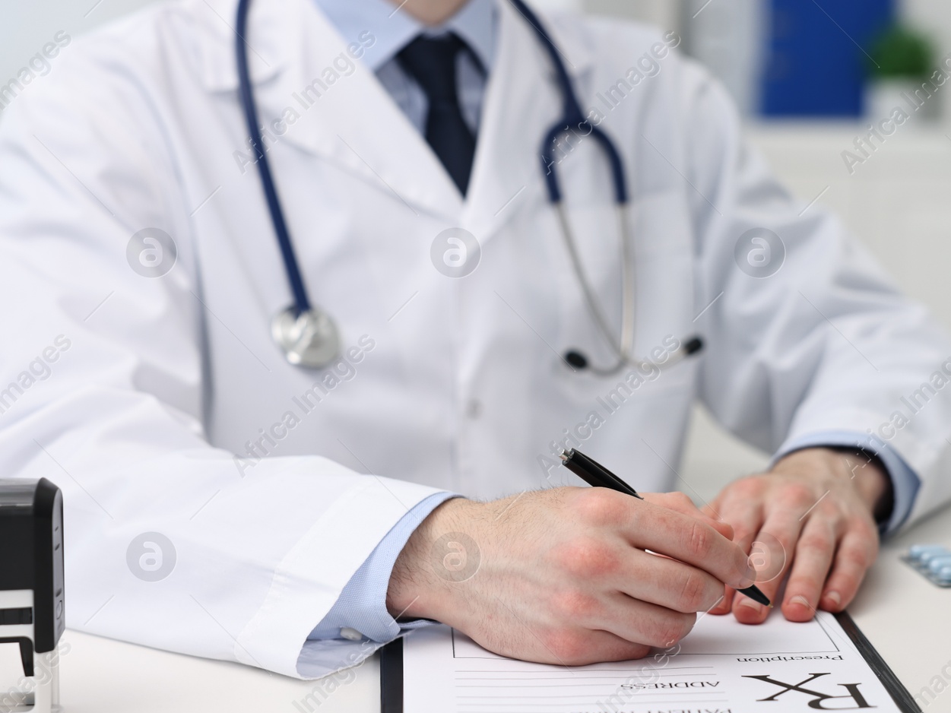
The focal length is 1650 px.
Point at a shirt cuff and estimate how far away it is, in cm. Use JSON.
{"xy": [374, 586], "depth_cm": 73.9}
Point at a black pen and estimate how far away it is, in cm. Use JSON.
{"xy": [618, 484], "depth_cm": 77.1}
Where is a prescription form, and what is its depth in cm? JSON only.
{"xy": [650, 685], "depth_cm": 69.8}
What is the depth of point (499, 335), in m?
1.06
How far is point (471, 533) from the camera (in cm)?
75.7
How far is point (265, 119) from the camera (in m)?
1.04
